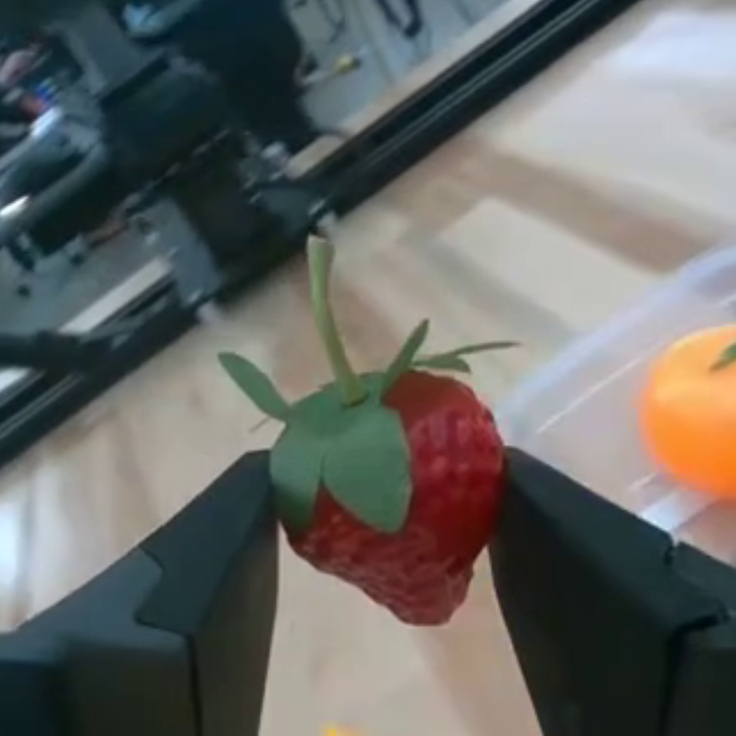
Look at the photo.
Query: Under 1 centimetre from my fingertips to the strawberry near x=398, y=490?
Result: Nope.
